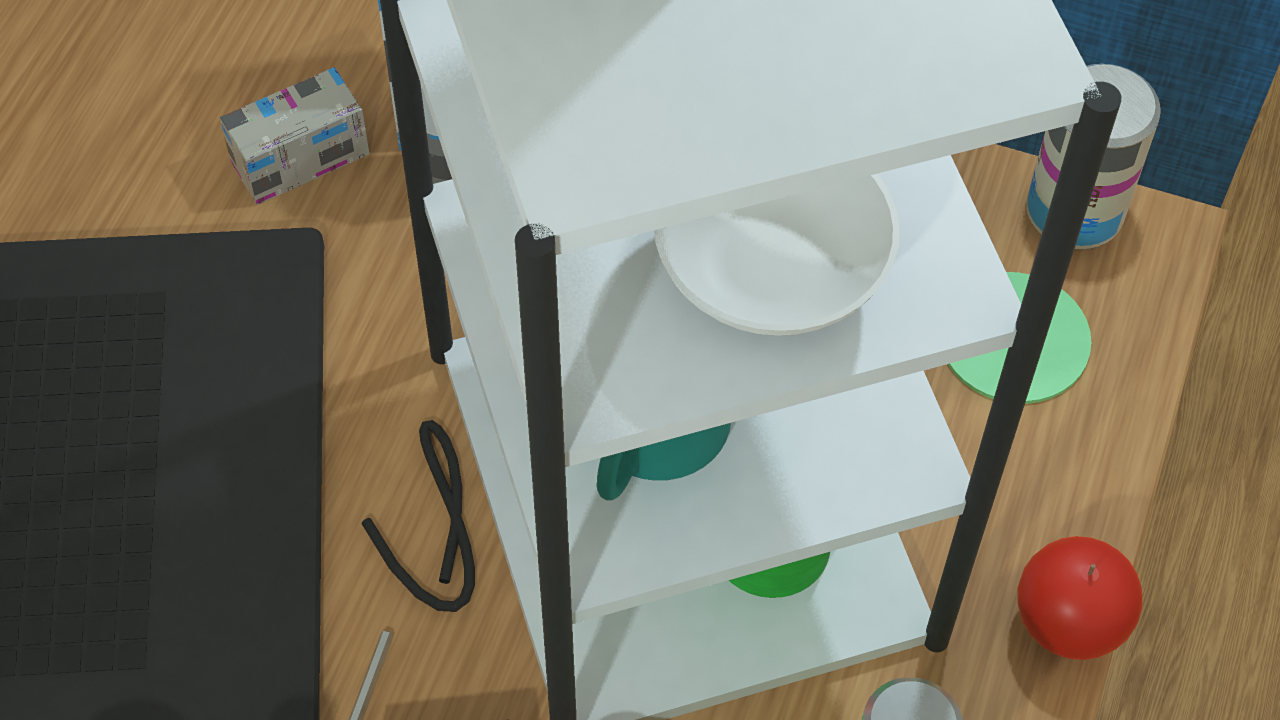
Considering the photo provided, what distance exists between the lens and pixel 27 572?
1325 mm

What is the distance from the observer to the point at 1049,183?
142.3 cm

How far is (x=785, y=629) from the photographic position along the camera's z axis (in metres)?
1.308

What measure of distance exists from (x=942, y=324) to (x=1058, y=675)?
1.233 feet

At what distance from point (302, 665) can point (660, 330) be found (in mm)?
403

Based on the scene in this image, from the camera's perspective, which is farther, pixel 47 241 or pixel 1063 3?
pixel 1063 3

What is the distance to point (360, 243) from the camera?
4.802ft

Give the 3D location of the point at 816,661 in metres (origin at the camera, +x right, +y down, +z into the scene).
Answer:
(0.104, 0.178, 1.297)

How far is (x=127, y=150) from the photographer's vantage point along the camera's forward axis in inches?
59.11

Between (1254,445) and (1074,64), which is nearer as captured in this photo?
(1074,64)

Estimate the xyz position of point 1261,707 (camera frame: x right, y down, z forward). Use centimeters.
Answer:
(60.3, 33.7, 213.1)

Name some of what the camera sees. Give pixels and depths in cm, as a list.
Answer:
- box [295, 135]: 144.5 cm

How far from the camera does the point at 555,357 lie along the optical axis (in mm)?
893

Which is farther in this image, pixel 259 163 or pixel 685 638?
pixel 259 163

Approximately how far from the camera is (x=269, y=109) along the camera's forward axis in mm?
1456

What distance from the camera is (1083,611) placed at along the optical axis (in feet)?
4.145

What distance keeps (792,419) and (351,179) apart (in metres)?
0.442

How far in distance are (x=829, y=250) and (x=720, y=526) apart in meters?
0.190
